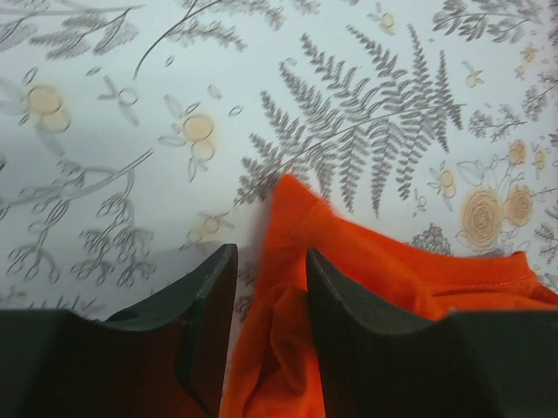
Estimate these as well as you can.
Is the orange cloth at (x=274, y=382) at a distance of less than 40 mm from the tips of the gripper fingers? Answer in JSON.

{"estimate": false}

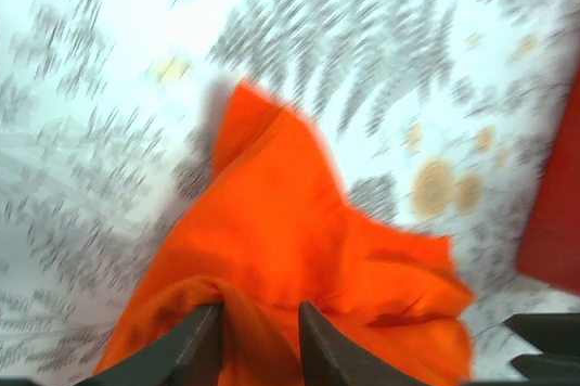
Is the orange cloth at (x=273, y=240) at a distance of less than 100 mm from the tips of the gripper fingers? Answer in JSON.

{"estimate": true}

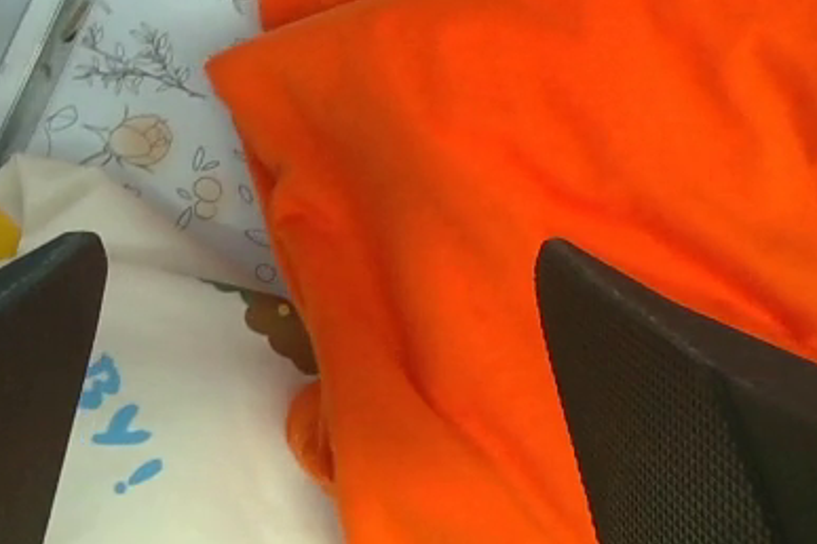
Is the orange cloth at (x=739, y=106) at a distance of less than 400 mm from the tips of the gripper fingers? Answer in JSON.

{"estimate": true}

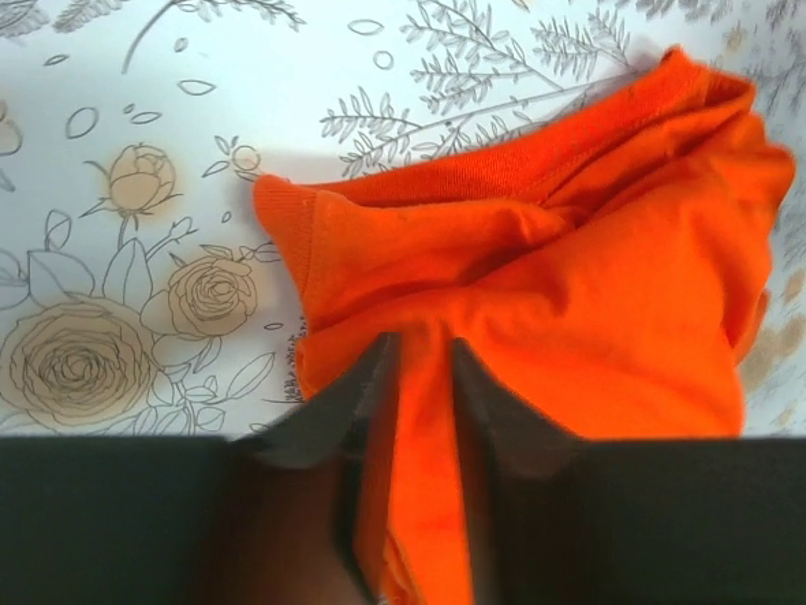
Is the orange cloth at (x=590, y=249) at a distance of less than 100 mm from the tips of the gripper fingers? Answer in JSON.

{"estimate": true}

